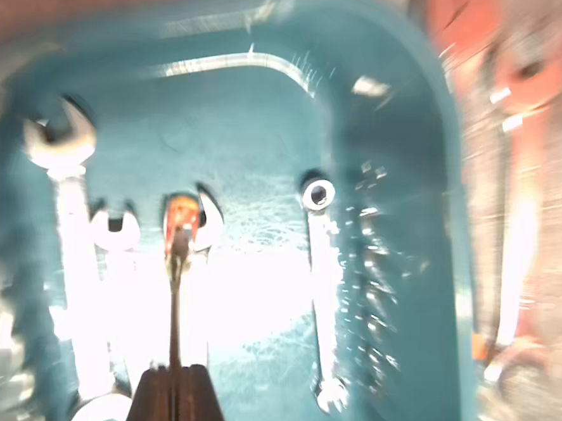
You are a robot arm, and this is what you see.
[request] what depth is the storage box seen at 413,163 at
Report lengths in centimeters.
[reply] 16.6
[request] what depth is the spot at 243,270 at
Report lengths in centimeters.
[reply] 20.8
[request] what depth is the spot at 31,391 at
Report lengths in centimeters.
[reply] 16.3
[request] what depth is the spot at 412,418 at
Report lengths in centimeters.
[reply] 20.6
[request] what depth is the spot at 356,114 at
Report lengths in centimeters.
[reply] 18.7
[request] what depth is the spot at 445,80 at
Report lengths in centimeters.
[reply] 14.3
